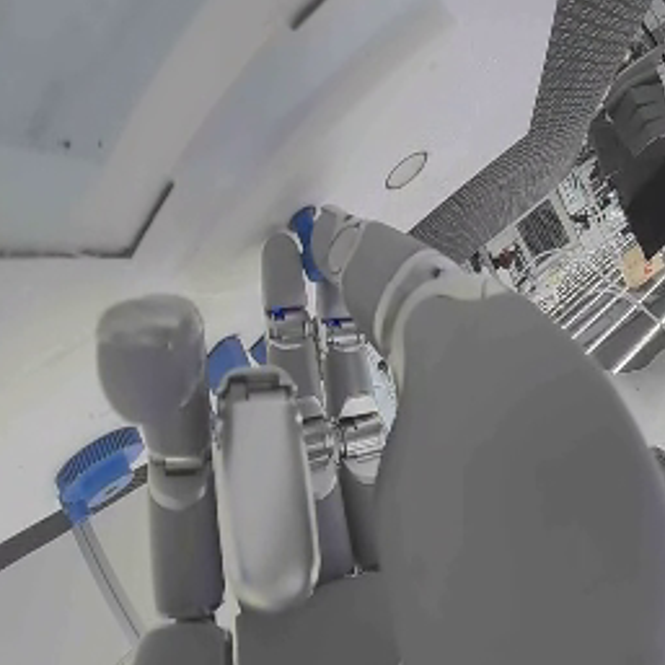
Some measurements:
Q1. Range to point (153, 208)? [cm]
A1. 7.8

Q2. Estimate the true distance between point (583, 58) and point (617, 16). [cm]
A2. 3.0

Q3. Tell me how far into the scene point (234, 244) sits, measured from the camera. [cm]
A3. 11.5

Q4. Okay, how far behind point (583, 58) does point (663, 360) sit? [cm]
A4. 15.9

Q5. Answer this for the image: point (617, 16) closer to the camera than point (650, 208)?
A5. Yes

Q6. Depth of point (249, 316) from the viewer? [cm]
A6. 17.3

